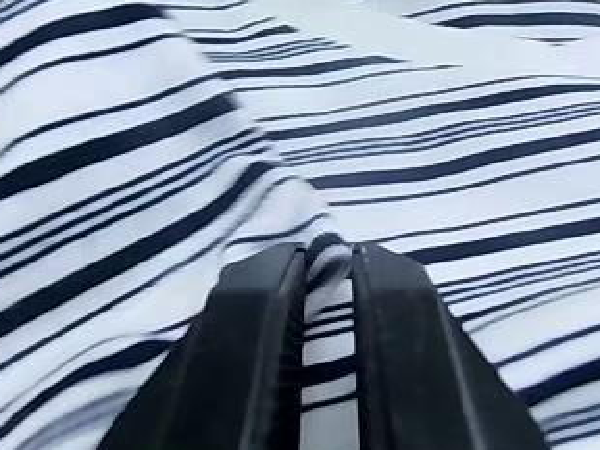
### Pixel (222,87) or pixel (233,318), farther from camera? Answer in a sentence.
Of pixel (222,87) and pixel (233,318), the one with the larger depth is pixel (222,87).

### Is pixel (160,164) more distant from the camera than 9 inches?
no

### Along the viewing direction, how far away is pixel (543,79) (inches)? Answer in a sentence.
In this image, the depth of pixel (543,79) is roughly 5.9 inches.

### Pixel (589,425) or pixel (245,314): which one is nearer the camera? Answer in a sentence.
The nearer to the camera, of pixel (589,425) and pixel (245,314), is pixel (245,314).

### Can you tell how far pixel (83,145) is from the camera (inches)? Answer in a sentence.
Looking through the camera, pixel (83,145) is about 4.4 inches away.

